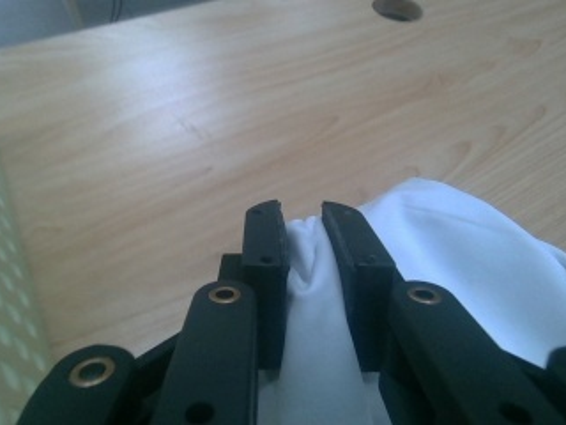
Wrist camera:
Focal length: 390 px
distance camera to the surface at 501,144 (m): 0.272
depth of the cloth located at 466,266 (m): 0.159
depth reading for the surface at 214,252 (m): 0.204
distance camera to the surface at 542,121 (m): 0.290
farthest of the surface at 471,291 and the surface at 336,289: surface at 471,291
the surface at 181,43 to the surface at 476,294 depth separation (m): 0.154
